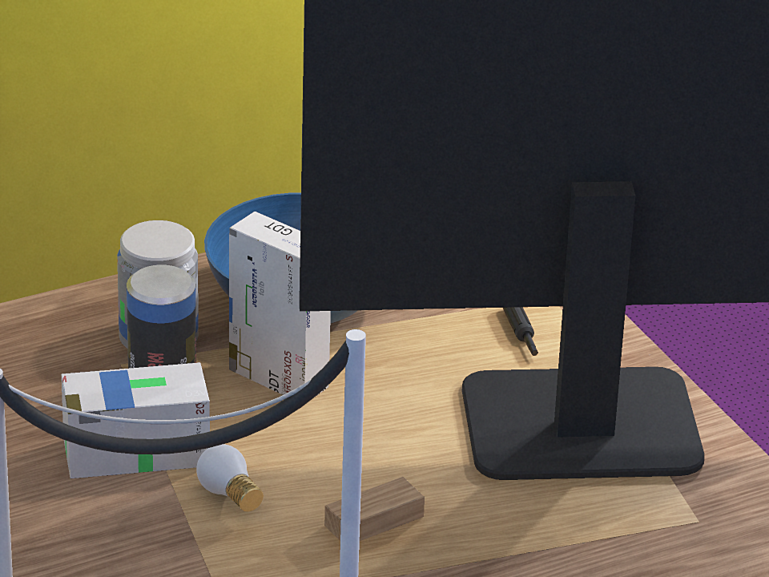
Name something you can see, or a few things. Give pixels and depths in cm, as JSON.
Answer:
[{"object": "monitor", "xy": [541, 196], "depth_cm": 279.9}, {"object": "bulb", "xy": [228, 476], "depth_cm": 281.1}]

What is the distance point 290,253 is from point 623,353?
0.384m

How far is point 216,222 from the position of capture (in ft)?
10.193

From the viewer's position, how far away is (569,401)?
2.897 meters

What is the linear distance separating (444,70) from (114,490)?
50.5 centimetres

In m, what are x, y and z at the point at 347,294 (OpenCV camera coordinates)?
(-0.035, 0.006, 2.842)

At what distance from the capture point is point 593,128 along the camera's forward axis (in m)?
2.763

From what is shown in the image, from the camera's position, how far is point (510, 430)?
2.926 metres

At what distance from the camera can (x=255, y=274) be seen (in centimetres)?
292.7

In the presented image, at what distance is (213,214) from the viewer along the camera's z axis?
3.471 m

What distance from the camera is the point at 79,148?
3.338 m

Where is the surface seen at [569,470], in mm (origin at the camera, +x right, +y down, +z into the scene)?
(174, 171, 2876)

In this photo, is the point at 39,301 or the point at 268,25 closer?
the point at 39,301

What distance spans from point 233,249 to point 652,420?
43.6cm

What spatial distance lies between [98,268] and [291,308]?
0.567 m

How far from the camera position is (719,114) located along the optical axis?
108.86 inches

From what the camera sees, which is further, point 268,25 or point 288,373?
point 268,25

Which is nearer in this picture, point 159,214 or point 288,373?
point 288,373
